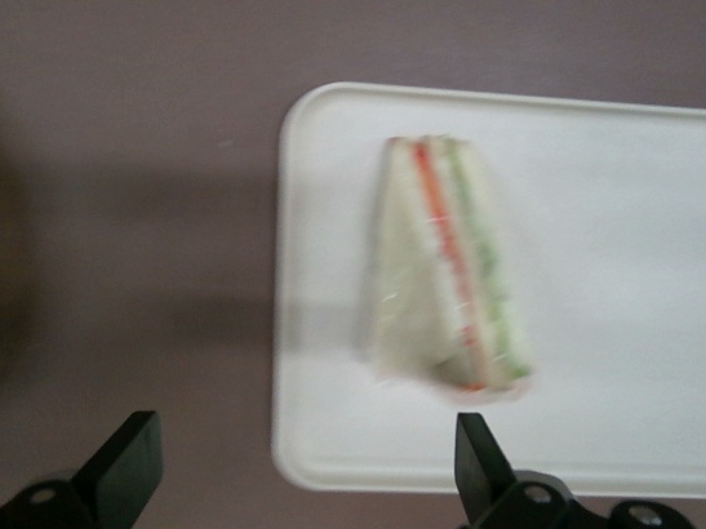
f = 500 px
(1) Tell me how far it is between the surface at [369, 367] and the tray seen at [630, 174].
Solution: 206 millimeters
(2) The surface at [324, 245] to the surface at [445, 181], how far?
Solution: 83 millimeters
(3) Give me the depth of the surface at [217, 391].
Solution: 335 millimeters
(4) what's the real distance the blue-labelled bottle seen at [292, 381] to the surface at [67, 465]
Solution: I don't see a blue-labelled bottle.
